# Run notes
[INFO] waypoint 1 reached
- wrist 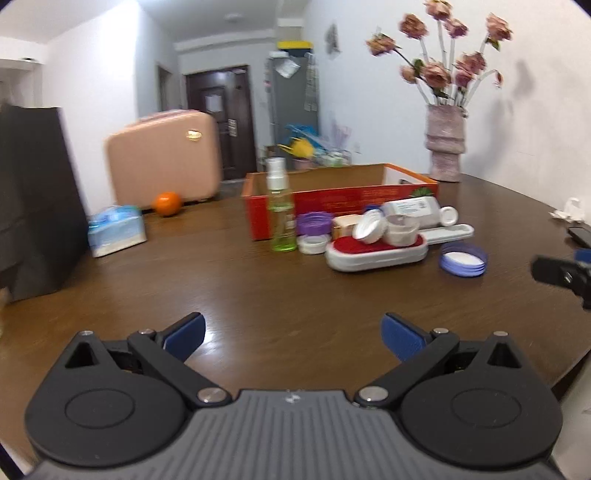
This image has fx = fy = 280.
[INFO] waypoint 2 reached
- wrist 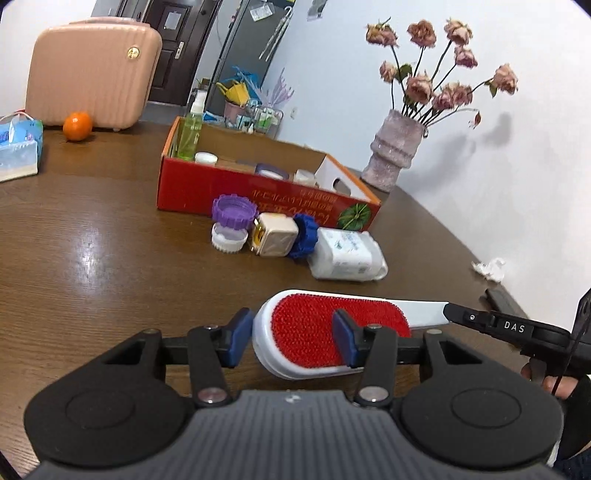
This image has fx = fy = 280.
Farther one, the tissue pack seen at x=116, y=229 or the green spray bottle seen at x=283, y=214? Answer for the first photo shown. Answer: the tissue pack
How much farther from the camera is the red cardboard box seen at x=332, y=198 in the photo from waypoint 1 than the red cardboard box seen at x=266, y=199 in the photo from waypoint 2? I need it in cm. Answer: 5.9 centimetres
